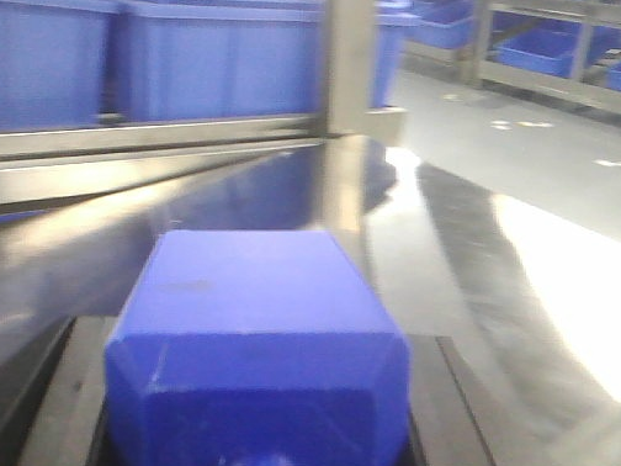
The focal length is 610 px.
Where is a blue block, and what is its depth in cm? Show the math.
Position in the image: (258, 363)
Endpoints: (108, 394), (406, 397)
Size in the image = √((406 − 108)² + (397 − 394)²) = 298 px
True size ≈ 4.1 cm
Distance = focal length × true size / size in the image = 610 × 4.1 / 298 = 8.4 cm
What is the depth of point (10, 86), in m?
0.73
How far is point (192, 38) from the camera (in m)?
0.80
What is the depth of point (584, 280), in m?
0.57
